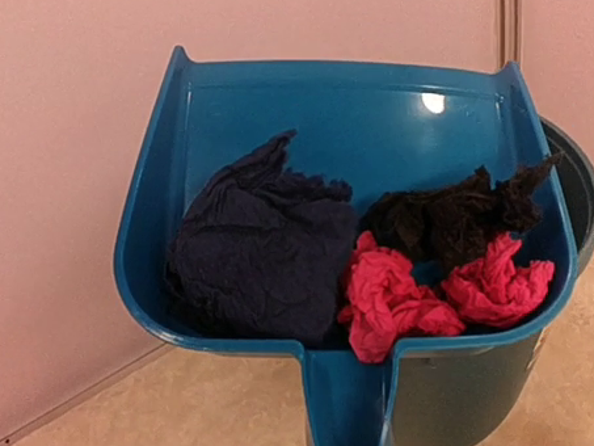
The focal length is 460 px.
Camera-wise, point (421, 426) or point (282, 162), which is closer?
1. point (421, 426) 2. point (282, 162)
2
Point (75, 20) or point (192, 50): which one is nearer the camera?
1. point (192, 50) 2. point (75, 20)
2
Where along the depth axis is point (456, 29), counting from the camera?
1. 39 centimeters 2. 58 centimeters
2
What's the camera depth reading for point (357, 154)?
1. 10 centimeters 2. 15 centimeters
2
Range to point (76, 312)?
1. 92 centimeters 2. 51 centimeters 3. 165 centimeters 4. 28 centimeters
2
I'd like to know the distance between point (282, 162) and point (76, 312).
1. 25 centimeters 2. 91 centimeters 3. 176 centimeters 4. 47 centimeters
4
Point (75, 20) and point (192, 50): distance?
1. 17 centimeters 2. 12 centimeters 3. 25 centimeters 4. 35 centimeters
2
